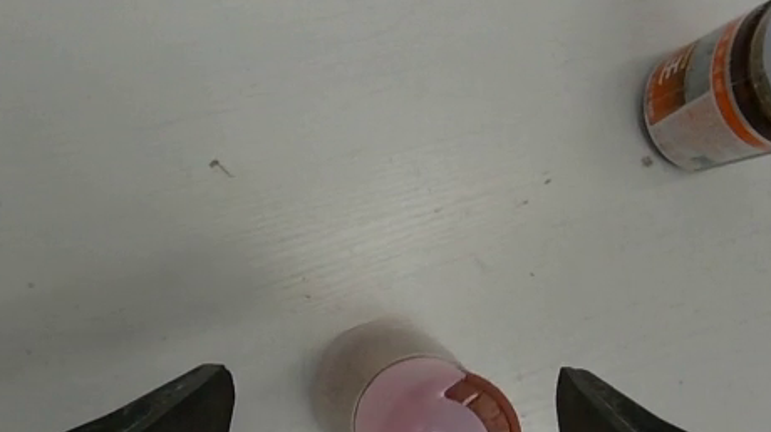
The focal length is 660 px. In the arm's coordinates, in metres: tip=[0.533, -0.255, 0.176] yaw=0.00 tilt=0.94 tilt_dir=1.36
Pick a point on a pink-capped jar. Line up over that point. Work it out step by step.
Pink-capped jar: at (421, 422)
Going straight down, the gripper lands at: (314, 353)
Error right in the picture ≈ 0.020 m
Error up in the picture ≈ -0.016 m
Picture right, in the arm's axes = (cos(yaw), sin(yaw)) = (cos(0.00), sin(0.00)) = (1.000, 0.000)
Picture up, in the arm's axes = (-sin(yaw), cos(yaw)) = (0.000, 1.000)
Move = error right · picture right + error up · picture up = 0.020 · (1.000, 0.000) + (-0.016) · (0.000, 1.000) = (0.020, -0.016) m
Goal = tip + move = (0.533, -0.255) + (0.020, -0.016) = (0.553, -0.271) m
Distance to move = √(0.020² + (-0.016)²) = 0.026 m
Lined up already (within 0.02 m)? 0.026 ≥ 0.02, so no
